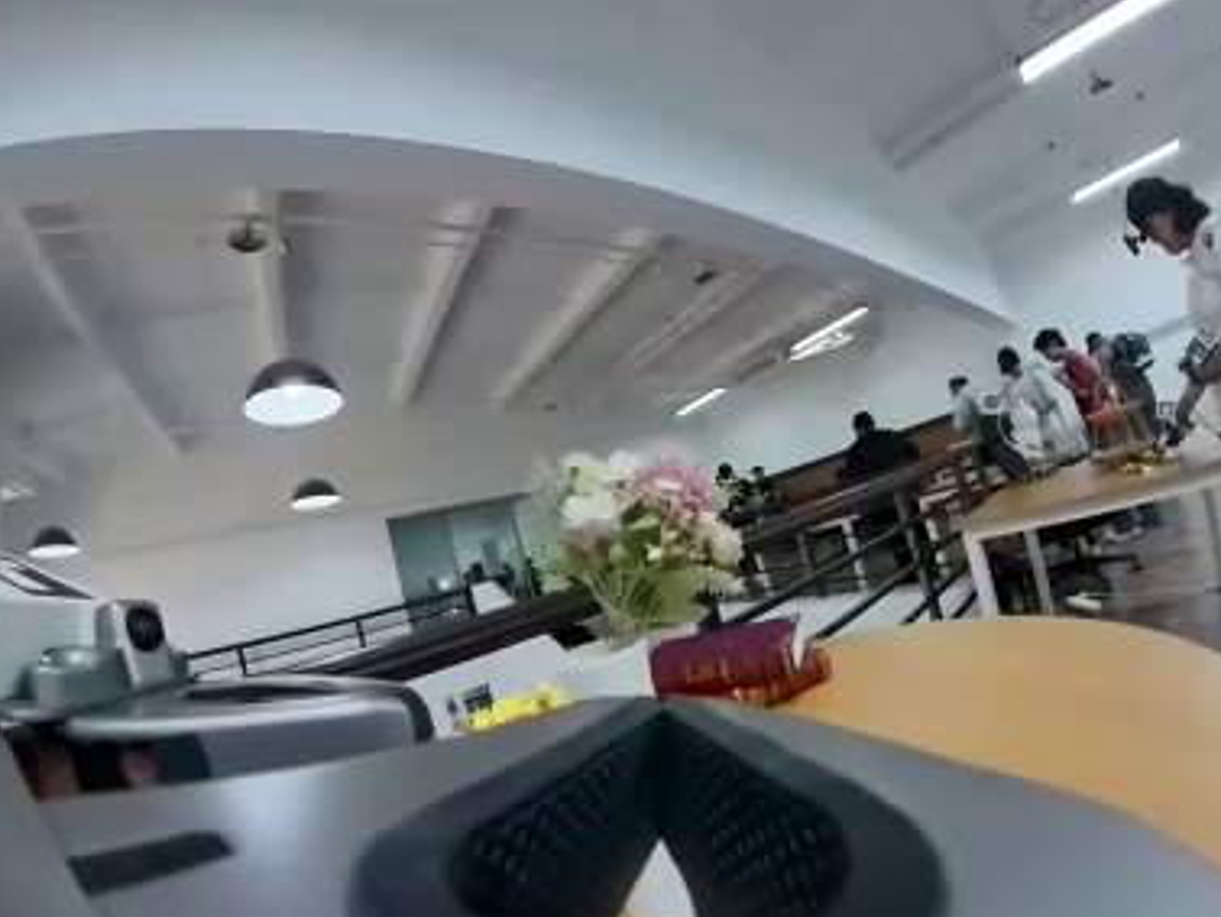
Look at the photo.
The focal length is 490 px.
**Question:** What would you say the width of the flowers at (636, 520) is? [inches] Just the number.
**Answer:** 5.4

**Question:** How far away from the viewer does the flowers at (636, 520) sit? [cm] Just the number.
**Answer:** 34.9

